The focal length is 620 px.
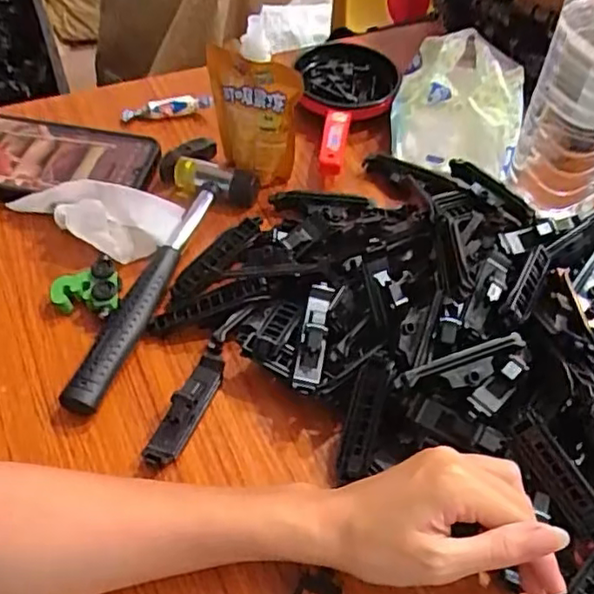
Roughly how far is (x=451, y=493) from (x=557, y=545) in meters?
0.050

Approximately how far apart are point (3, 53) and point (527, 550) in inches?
58.67

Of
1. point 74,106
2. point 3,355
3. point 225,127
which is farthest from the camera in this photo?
point 74,106

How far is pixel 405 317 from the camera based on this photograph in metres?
0.356

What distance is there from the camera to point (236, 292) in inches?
15.98

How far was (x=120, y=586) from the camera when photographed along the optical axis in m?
0.293

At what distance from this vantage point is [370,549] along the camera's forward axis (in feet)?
0.898

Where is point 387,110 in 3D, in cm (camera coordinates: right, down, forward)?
(7.7, -15.3, 53.3)

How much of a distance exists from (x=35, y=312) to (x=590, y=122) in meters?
0.376

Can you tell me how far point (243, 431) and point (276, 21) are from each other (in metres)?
1.396

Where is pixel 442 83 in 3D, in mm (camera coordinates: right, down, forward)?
(115, -164, 497)

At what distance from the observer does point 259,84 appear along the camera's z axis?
17.80 inches

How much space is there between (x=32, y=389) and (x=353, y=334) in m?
0.197

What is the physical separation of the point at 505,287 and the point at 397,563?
17.9 cm

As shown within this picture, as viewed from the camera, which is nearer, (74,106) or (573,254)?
(573,254)

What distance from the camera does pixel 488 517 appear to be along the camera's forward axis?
27.2 centimetres

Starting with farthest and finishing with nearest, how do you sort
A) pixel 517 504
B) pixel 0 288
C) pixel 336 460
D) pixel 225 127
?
pixel 225 127 → pixel 0 288 → pixel 336 460 → pixel 517 504

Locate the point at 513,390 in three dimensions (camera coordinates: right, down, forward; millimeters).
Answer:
(120, 52, 332)

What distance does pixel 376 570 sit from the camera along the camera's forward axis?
0.892 ft

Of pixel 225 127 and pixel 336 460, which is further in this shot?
pixel 225 127

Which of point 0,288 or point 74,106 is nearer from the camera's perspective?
point 0,288

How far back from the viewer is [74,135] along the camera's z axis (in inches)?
20.59

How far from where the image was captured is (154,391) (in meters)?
0.389
